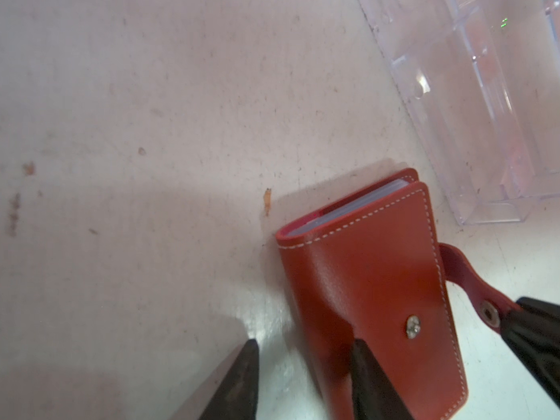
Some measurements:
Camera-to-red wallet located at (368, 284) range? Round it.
approx. 10 cm
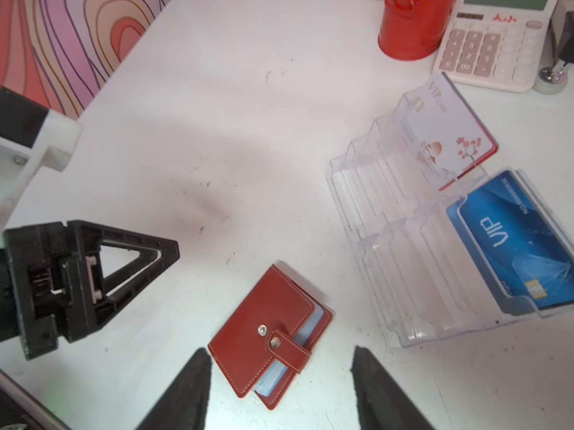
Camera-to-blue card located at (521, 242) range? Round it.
approx. 19 cm
